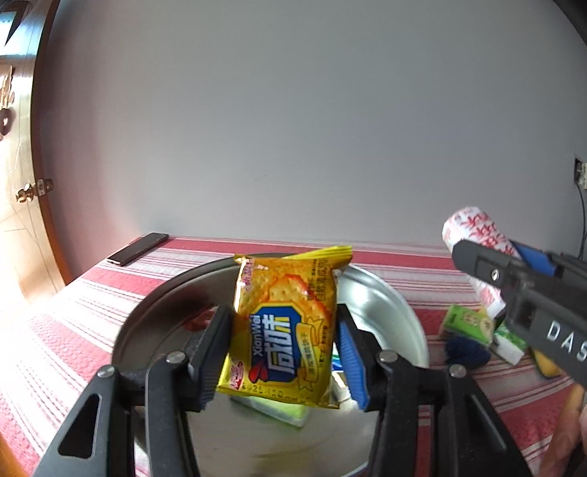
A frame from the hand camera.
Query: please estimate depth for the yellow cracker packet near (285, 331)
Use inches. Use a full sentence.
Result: The distance from the camera to the yellow cracker packet near (285, 331) is 3.9 in.
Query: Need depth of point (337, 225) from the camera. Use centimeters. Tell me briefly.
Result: From the lens, point (337, 225) is about 47.9 cm away.
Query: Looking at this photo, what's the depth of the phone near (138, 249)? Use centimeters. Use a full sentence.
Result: The phone near (138, 249) appears at a camera distance of 45.2 cm.
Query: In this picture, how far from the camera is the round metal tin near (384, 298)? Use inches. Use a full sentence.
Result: The round metal tin near (384, 298) lies at roughly 8.9 in from the camera.
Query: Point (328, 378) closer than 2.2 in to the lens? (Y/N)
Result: N
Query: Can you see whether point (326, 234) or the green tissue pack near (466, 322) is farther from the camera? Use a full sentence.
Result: Checking point (326, 234) against the green tissue pack near (466, 322), the farther from the camera turns out to be point (326, 234).
